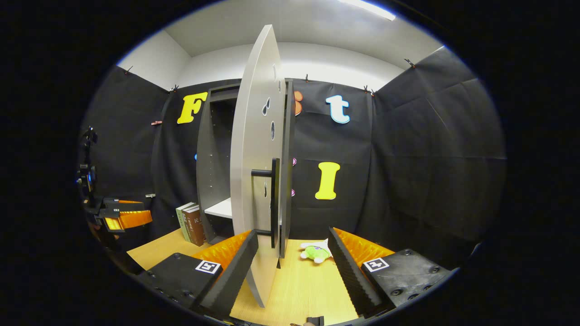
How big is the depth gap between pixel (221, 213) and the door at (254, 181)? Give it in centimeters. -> roughly 35.3 cm
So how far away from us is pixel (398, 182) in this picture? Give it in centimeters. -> roughly 71.7 cm
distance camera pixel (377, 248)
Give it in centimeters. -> roughly 8.5 cm
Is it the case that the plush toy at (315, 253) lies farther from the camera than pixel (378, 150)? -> no
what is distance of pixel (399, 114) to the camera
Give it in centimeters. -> roughly 70.2 cm
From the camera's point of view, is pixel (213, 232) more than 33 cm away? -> yes
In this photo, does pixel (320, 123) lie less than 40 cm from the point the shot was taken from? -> no
